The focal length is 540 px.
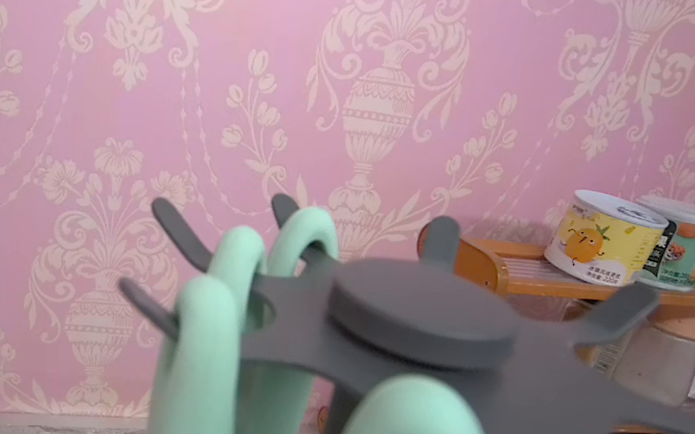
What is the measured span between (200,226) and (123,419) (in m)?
0.247

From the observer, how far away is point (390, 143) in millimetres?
658

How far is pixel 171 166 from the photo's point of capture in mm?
560

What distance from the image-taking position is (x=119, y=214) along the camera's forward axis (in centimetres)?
55.0

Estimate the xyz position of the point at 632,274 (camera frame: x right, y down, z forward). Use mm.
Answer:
(241, 52, 587)

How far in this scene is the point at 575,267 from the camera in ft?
1.931

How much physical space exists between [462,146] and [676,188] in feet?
1.019

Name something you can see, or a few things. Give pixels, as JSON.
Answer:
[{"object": "kitchen utensil rack", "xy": [414, 323]}, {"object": "spatula", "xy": [198, 395]}]

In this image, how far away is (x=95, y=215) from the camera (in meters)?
0.540

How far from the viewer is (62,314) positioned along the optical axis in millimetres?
557

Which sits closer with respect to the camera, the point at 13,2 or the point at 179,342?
the point at 179,342

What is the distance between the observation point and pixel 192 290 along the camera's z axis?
74 mm

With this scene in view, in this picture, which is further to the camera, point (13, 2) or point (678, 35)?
point (678, 35)

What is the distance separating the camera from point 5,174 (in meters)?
0.487

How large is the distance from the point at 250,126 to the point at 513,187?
33.7 cm

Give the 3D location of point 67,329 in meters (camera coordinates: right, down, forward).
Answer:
(-0.323, 0.123, 0.565)

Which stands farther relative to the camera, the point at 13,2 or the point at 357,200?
the point at 357,200

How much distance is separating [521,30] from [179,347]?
26.34 inches
